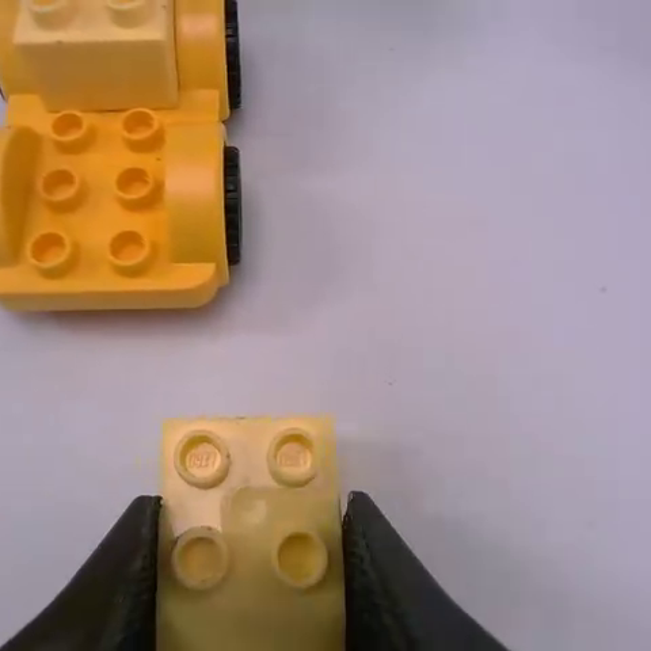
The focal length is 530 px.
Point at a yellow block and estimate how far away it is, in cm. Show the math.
Position in the image: (82, 210)
Edge pixels: (86, 113), (90, 308)
Apparent size = √((90 − 86)² + (308 − 113)²) = 195 px
Actual size ≈ 4.4 cm
Depth = focal length × actual size / apparent size = 530 × 4.4 / 195 = 12.0 cm
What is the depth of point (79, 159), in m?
0.118
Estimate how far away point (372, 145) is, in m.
0.145
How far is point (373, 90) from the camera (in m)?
0.153
